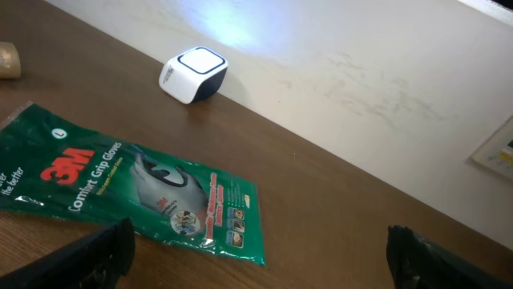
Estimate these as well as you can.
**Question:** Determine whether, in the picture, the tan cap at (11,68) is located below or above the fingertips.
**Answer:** Above

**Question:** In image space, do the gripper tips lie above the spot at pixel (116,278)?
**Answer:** Yes

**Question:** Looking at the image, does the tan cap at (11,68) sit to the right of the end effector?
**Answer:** No

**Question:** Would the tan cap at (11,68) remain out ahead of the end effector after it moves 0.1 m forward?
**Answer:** Yes

